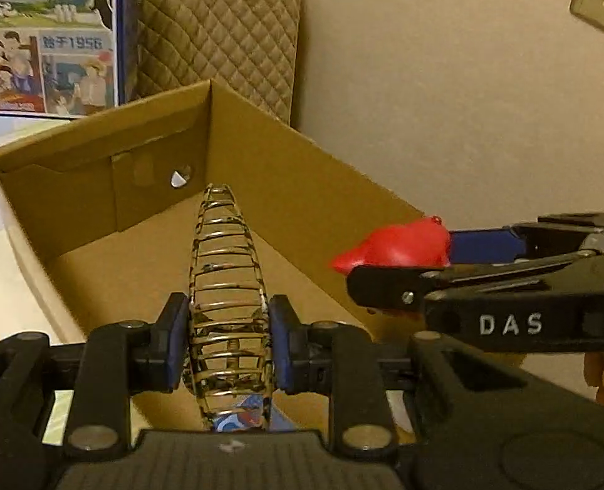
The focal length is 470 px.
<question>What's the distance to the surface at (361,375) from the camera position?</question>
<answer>8.5 centimeters.</answer>
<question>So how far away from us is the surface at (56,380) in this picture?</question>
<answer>8.9 centimeters.</answer>
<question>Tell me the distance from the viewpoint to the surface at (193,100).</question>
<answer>38.2 centimeters.</answer>
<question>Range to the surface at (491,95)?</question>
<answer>67.9 centimeters.</answer>
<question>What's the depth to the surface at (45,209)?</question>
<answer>33.4 centimeters.</answer>
